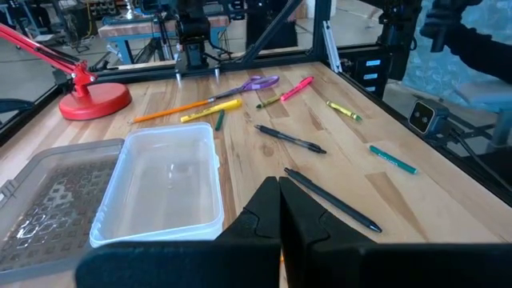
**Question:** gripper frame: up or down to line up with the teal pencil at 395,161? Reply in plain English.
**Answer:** In the gripper's frame, pointing straight at the teal pencil at 395,161 requires the gripper to move down.

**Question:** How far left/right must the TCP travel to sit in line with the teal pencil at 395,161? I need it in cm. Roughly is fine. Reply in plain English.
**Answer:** Measured left/right from the fingertips, the teal pencil at 395,161 sits 19 cm right.

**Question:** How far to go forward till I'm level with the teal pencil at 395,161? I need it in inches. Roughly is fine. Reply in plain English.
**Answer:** The along-axis distance from the fingertips to the teal pencil at 395,161 works out to 10 in.

